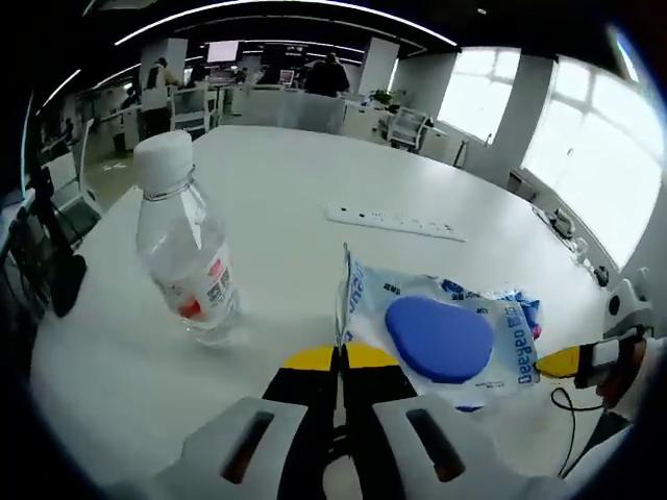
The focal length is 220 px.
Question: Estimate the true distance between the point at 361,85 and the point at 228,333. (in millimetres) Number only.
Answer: 5745

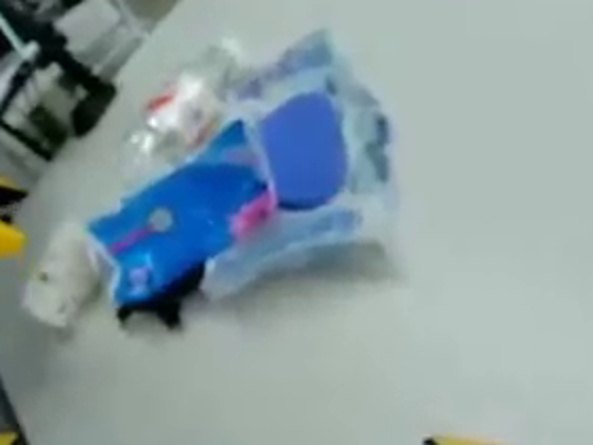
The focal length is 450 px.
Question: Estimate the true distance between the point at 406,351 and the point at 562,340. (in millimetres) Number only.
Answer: 74

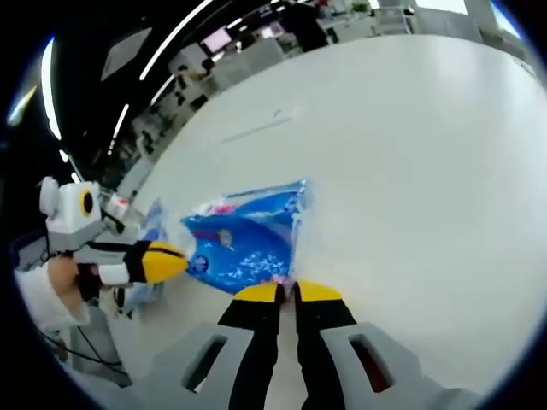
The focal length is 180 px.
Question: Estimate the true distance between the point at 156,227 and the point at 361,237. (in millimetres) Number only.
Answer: 326

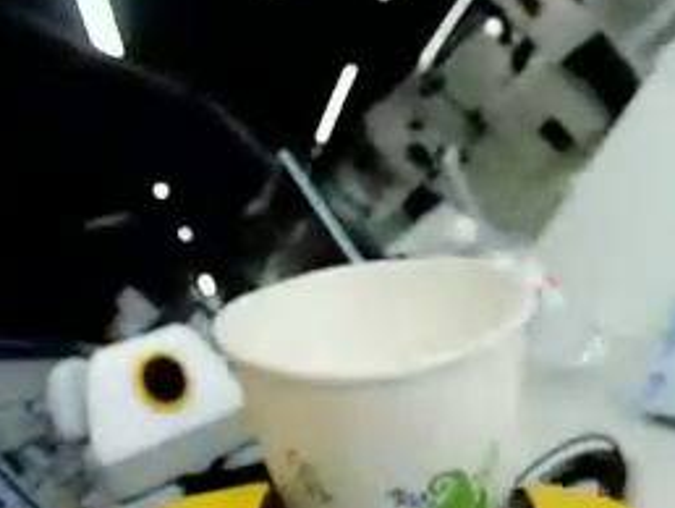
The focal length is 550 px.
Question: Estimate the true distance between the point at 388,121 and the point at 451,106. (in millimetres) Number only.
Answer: 634

